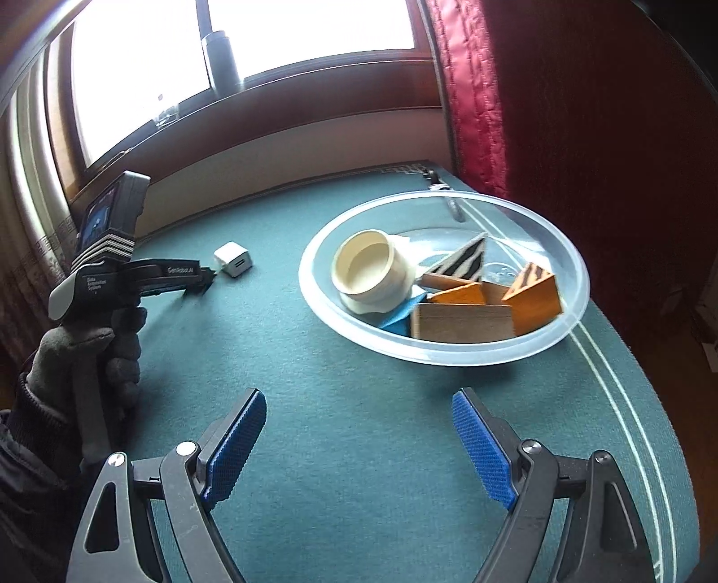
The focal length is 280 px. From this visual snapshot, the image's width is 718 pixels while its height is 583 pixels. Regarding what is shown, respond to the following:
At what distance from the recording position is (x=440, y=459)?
121mm

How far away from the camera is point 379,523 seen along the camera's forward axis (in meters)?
0.102

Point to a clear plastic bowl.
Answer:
[533,345]

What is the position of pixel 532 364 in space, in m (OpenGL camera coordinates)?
(0.108, -0.031, -0.149)

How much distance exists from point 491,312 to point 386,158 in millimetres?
492

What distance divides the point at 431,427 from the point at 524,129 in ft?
1.167

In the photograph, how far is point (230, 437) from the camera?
77 mm

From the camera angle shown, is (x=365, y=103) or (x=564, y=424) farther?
(x=365, y=103)

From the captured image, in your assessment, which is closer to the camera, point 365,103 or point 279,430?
point 279,430

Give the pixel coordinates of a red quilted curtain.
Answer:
(561, 112)

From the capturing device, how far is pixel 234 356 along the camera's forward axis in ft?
0.636

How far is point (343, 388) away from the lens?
0.532ft

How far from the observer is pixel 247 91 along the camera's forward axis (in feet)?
1.215

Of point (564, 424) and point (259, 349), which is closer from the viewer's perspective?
point (564, 424)

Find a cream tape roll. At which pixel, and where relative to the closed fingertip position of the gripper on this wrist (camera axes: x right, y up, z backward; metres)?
[367,269], offset (0.003, 0.069, -0.068)

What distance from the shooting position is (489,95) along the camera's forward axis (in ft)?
0.792

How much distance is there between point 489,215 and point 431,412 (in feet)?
0.745

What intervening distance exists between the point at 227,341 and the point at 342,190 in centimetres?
32.7

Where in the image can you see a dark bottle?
[221,58]

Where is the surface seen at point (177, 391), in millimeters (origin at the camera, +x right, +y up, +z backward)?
(-142, -59, -175)

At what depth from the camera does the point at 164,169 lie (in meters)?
0.440
